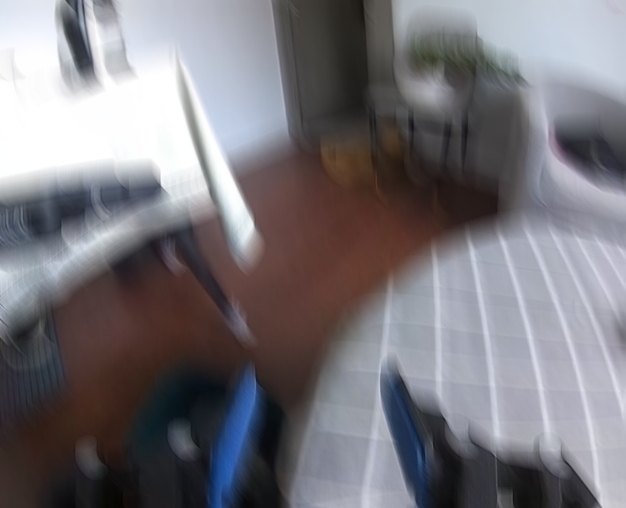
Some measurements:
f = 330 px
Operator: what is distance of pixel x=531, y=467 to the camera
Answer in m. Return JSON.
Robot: {"result_m": 0.06}
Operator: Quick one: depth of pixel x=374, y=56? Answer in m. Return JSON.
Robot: {"result_m": 2.39}
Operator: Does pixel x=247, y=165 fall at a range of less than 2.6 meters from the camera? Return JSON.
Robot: {"result": true}
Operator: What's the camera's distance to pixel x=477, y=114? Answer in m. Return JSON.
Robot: {"result_m": 1.33}
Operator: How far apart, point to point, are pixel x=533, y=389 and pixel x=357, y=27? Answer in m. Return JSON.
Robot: {"result_m": 2.84}
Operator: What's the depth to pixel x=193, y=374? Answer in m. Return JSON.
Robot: {"result_m": 0.46}
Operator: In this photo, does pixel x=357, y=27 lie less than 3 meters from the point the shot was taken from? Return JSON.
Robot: {"result": true}
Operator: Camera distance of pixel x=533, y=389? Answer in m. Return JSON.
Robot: {"result_m": 0.14}
